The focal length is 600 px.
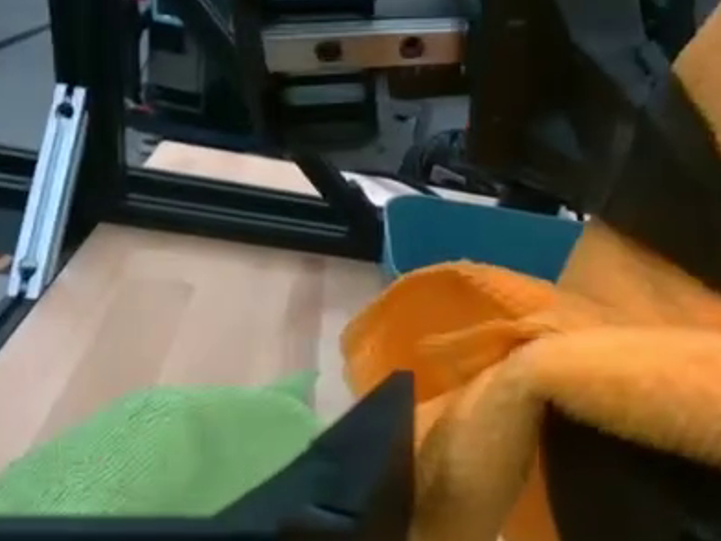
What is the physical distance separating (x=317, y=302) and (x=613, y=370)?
38.6 centimetres

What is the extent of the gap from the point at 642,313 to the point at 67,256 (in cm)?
42.4

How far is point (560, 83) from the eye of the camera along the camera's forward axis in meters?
0.13

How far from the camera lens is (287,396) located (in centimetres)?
29.8

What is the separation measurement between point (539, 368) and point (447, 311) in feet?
0.13

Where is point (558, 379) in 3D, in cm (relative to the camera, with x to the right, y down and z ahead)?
(2.5, 1.4, 7.4)

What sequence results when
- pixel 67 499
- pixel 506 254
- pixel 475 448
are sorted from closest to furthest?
pixel 475 448 → pixel 67 499 → pixel 506 254

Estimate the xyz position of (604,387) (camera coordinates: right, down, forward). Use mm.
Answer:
(29, 14, 68)

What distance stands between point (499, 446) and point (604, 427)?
0.02m

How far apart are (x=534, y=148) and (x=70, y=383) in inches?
11.87

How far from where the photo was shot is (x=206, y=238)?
49.7 cm

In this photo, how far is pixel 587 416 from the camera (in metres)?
0.07

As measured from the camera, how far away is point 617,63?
0.11 meters

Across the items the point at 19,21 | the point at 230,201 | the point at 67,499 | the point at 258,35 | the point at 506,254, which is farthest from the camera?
the point at 19,21

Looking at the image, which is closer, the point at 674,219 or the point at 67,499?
the point at 674,219

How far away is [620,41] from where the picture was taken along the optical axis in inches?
4.50

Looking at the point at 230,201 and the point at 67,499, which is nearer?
the point at 67,499

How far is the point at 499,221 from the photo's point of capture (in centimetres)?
46.0

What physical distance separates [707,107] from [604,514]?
0.07 m

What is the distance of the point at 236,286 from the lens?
0.45 meters

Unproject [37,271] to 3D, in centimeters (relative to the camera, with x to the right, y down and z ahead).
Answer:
(-20.6, 0.1, 40.5)

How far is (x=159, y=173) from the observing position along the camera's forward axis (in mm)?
529

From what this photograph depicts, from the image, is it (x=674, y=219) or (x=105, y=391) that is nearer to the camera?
(x=674, y=219)
